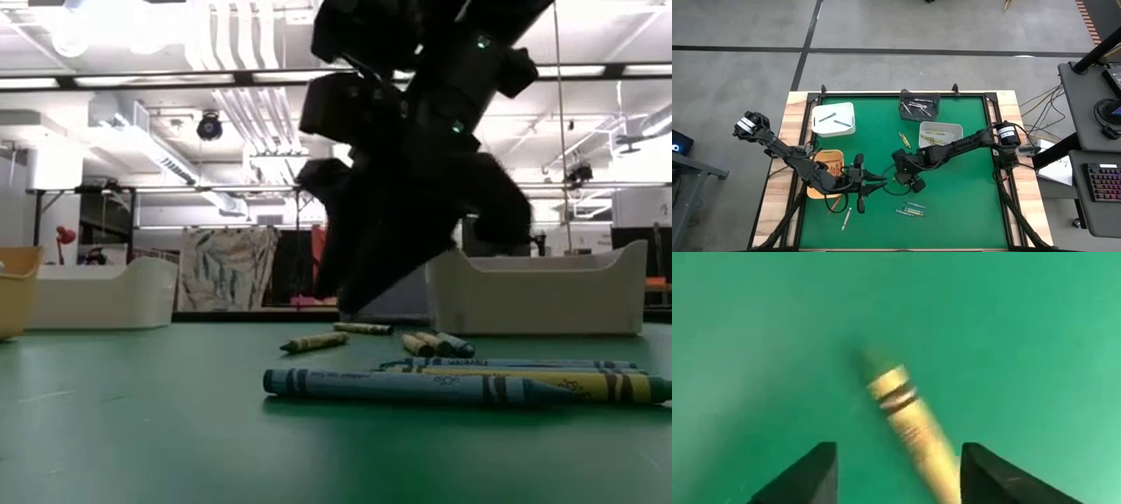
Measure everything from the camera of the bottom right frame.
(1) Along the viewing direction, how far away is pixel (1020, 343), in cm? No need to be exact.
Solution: around 16 centimeters
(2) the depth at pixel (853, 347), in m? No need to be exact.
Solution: around 0.14 meters
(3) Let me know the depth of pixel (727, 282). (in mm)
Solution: around 129 millimeters
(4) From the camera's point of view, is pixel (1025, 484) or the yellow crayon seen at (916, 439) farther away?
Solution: the yellow crayon seen at (916, 439)
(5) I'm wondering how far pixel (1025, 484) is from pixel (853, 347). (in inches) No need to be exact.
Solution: around 3 inches
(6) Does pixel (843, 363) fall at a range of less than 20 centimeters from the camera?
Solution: yes
